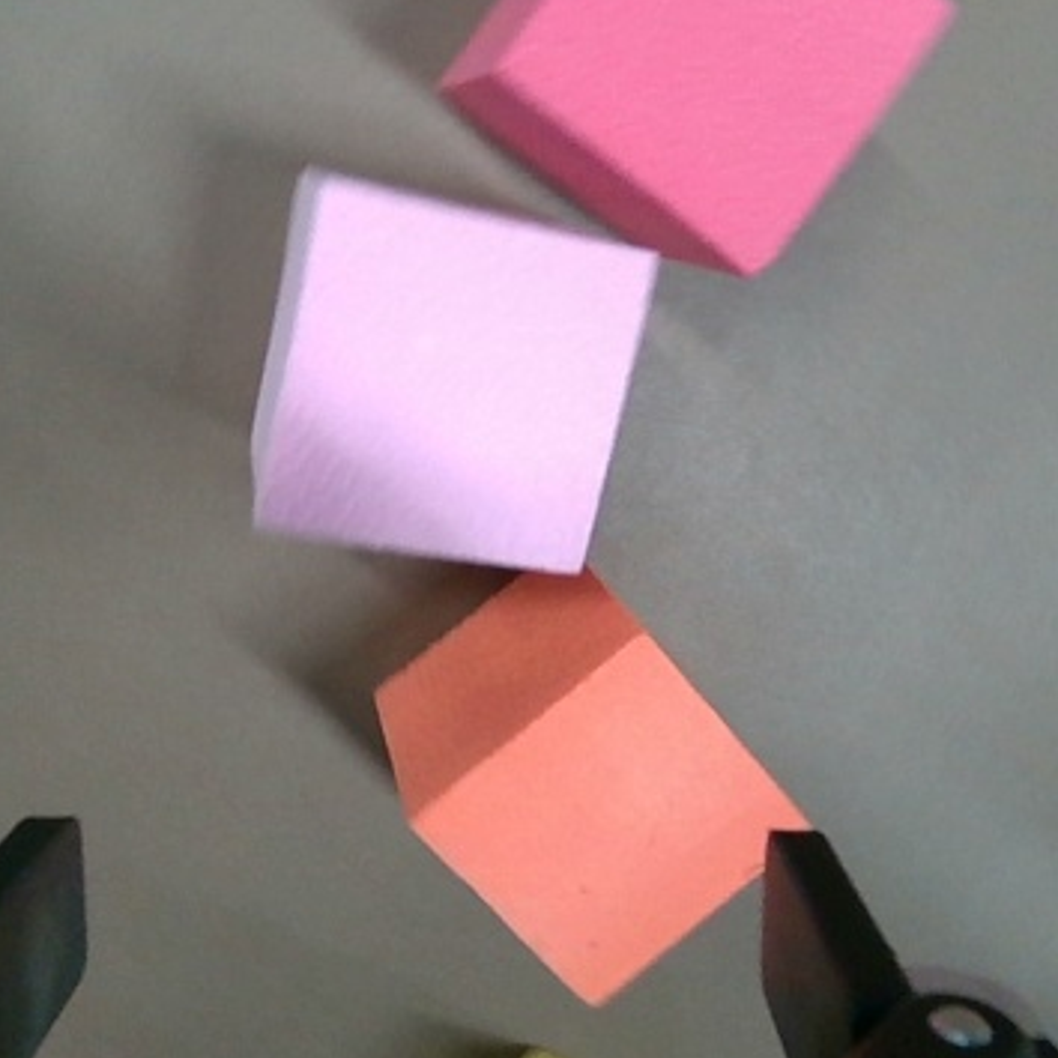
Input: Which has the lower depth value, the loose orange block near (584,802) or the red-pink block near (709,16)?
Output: The red-pink block is the nearer one.
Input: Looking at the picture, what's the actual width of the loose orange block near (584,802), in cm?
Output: About 8.2 cm.
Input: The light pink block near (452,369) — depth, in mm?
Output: Close to 198 mm.
